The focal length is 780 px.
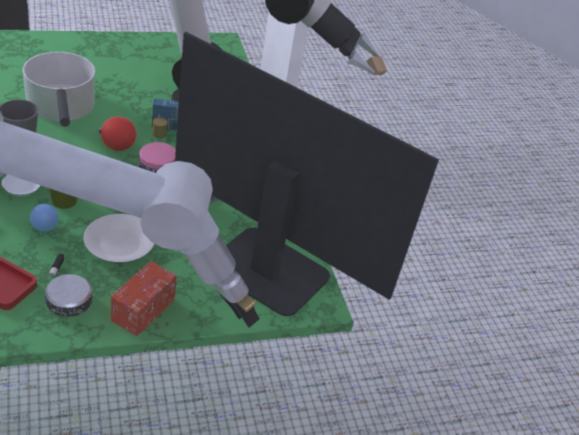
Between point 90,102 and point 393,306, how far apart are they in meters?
1.39

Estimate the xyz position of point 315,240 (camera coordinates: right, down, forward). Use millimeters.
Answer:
(50, 44, 1506)

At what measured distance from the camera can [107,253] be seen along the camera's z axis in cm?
160.1

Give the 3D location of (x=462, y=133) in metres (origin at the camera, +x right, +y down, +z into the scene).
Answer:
(0.836, -0.404, 3.774)

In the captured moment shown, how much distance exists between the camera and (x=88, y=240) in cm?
160.2

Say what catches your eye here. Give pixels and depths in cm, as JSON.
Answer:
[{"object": "block", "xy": [377, 65], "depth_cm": 176.6}, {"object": "plate", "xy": [117, 238], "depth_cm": 163.6}]

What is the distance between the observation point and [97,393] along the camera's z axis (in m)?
2.37

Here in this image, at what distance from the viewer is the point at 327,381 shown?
2.54 metres

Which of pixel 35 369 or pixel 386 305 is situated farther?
pixel 386 305

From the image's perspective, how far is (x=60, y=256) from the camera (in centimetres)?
156.1

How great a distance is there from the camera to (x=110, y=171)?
1103 millimetres

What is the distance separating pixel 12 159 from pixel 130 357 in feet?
4.96

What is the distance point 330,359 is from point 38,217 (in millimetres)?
1299

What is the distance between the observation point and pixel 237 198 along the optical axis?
1578mm

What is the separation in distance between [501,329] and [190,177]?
198.2 cm

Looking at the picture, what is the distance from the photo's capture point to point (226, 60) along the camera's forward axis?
4.632 feet

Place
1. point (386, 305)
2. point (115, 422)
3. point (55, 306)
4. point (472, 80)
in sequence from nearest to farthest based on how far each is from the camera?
point (55, 306) → point (115, 422) → point (386, 305) → point (472, 80)

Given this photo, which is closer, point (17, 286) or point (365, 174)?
point (365, 174)
